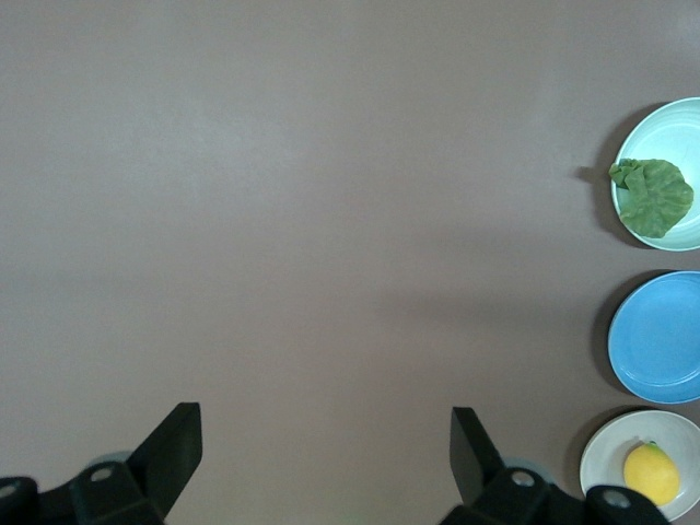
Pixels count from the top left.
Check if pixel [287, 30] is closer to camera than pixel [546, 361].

yes

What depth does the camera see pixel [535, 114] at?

56.1 centimetres

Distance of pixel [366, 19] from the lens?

53.9 centimetres

